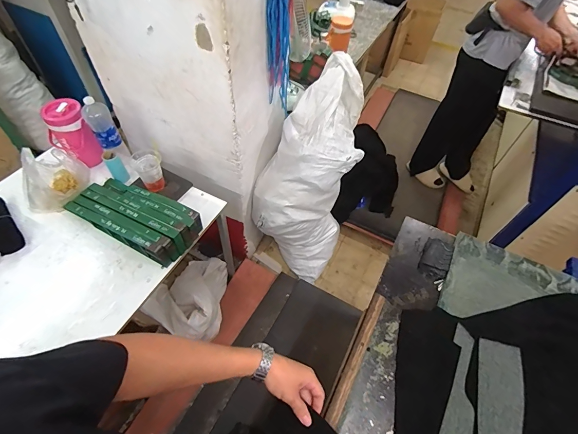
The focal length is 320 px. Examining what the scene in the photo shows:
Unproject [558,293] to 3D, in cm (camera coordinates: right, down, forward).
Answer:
(64.0, 18.1, 75.8)

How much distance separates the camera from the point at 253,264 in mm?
1835

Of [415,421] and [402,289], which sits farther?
[402,289]

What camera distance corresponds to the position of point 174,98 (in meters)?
1.207

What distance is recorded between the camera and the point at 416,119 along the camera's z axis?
253.9 cm

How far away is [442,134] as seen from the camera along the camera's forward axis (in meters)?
1.882

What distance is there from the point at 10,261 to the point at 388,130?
2.447 m

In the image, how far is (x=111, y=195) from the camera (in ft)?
4.020

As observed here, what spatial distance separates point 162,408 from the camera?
1343 millimetres

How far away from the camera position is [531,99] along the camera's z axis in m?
1.326

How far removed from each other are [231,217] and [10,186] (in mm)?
881

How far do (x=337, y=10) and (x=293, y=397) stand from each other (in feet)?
7.991

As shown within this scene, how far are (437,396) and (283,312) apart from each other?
3.736 ft

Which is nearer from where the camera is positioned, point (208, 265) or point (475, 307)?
point (475, 307)

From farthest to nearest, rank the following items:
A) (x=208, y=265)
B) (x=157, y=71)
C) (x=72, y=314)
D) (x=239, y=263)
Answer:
(x=239, y=263)
(x=208, y=265)
(x=157, y=71)
(x=72, y=314)

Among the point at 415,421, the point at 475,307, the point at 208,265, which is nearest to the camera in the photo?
the point at 415,421

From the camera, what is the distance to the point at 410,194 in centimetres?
205.7

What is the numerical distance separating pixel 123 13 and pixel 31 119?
1.681 meters

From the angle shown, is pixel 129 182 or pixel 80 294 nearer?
pixel 80 294

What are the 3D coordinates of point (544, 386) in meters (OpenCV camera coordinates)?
(0.503, 0.334, 0.628)

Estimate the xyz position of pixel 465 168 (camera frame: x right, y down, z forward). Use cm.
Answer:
(114.6, -31.5, 206.9)

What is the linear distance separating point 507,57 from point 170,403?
209.8cm

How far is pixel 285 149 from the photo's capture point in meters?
1.380
